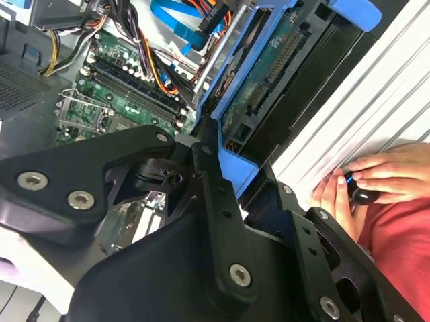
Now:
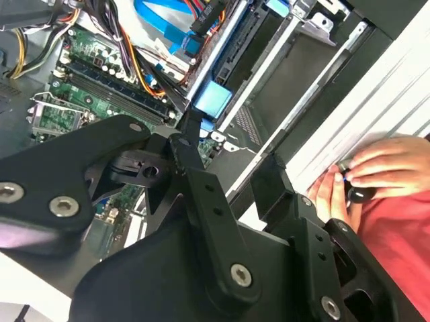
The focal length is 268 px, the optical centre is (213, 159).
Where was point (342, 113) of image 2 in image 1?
[347, 115]
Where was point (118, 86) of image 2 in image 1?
[136, 84]
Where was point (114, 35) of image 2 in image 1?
[134, 38]
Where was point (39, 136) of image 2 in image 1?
[65, 129]
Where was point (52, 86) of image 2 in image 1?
[78, 84]
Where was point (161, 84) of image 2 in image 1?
[174, 83]
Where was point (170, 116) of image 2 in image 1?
[182, 113]
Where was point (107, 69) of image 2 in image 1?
[127, 69]
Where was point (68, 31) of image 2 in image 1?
[95, 35]
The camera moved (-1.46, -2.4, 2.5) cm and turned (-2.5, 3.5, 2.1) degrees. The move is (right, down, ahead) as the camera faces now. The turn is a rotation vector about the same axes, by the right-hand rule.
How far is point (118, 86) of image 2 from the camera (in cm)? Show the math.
Same point in image 1: (136, 84)
Lens distortion: small
Corrected for the turn = (136, 84) rotated by (2.5, -3.5, -2.1) degrees = (114, 73)
Parallax in y = 73 − 86 = -13 px
Pixels from centre = 73 − 159 = -86 px
Depth = (focal length × move down − pixels from centre × move ahead) ÷ parallax = (268 × (-2.4) − (-86) × 2.5) ÷ (-13) = (-643.2 − (-215)) ÷ (-13) = -428.2 ÷ (-13) = 32.9 cm
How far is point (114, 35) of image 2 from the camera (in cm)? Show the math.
Same point in image 1: (134, 38)
Lens distortion: small
Corrected for the turn = (134, 38) rotated by (2.5, -3.5, -2.1) degrees = (109, 24)
Parallax in y = 24 − 35 = -11 px
Pixels from centre = 24 − 159 = -135 px
Depth = (focal length × move down − pixels from centre × move ahead) ÷ parallax = (268 × (-2.4) − (-135) × 2.5) ÷ (-11) = (-643.2 − (-337.5)) ÷ (-11) = -305.7 ÷ (-11) = 27.8 cm
